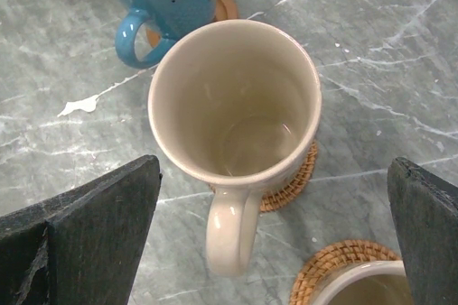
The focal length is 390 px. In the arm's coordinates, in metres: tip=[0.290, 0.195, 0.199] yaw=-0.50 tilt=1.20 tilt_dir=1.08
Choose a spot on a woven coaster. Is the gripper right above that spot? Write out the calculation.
Woven coaster: at (276, 199)
Going straight down, the gripper lands at: (287, 213)
Offset right in the picture ~ -0.008 m
Offset up in the picture ~ 0.011 m
Picture right, in the arm's axes = (cos(yaw), sin(yaw)) = (cos(-0.50), sin(-0.50)) = (0.878, -0.479)
Picture up, in the arm's axes = (-sin(yaw), cos(yaw)) = (0.479, 0.878)
Move = offset right * picture right + offset up * picture up = -0.008 * (0.878, -0.479) + 0.011 * (0.479, 0.878) = (-0.002, 0.013) m
New position = tip + move = (0.290, 0.195) + (-0.002, 0.013) = (0.288, 0.208) m
Length of the move = sqrt((-0.002)**2 + 0.013**2) = 0.013 m
Lined up (within 0.02 m)? 0.013 < 0.02, so yes
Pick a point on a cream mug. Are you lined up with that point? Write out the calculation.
Cream mug: at (234, 96)
Going straight down, the gripper lands at: (287, 213)
Offset right in the picture ~ -0.036 m
Offset up in the picture ~ 0.076 m
Picture right, in the arm's axes = (cos(yaw), sin(yaw)) = (cos(-0.50), sin(-0.50)) = (0.878, -0.479)
Picture up, in the arm's axes = (-sin(yaw), cos(yaw)) = (0.479, 0.878)
Move = offset right * picture right + offset up * picture up = -0.036 * (0.878, -0.479) + 0.076 * (0.479, 0.878) = (0.005, 0.084) m
New position = tip + move = (0.290, 0.195) + (0.005, 0.084) = (0.295, 0.279) m
Length of the move = sqrt(0.005**2 + 0.084**2) = 0.084 m
Lined up (within 0.02 m)? 0.084 >= 0.02, so no
